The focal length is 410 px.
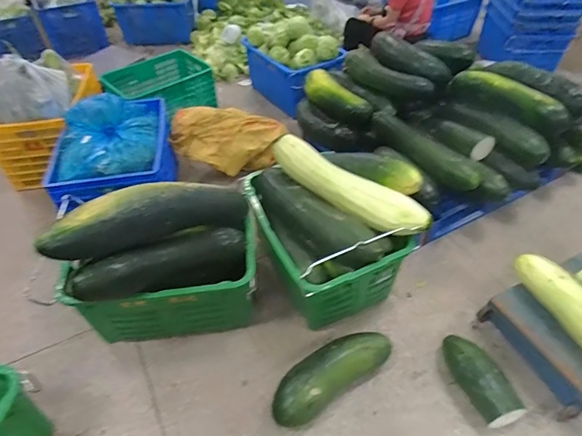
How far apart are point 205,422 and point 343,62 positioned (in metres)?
2.194

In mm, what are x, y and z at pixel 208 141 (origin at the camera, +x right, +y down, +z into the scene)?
(-475, -439, 2332)

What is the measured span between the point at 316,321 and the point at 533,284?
0.803m

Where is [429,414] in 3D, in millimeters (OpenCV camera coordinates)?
(475, 674, 1390)

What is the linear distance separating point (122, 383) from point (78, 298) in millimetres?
407

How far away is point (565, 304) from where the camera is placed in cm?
138.0

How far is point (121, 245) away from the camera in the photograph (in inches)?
53.36

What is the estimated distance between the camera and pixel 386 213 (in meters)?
1.492

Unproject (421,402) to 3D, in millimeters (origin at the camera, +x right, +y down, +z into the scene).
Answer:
(457, 645, 1421)

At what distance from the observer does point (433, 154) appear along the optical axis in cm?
189.0

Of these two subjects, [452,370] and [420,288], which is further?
[420,288]

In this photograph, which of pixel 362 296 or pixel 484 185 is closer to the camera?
pixel 362 296

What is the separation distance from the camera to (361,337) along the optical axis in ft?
4.842

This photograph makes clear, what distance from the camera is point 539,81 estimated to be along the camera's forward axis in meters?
2.000

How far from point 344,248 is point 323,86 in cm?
133.0

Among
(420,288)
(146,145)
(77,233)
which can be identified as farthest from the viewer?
(146,145)

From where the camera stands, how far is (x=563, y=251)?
74.87 inches

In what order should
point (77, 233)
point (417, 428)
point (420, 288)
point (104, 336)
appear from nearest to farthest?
point (77, 233) < point (417, 428) < point (104, 336) < point (420, 288)

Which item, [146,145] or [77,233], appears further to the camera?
[146,145]

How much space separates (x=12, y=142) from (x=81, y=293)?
5.485ft

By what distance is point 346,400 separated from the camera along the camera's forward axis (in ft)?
4.664

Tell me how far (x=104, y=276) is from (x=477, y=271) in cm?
155.7

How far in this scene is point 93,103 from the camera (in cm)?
219.5
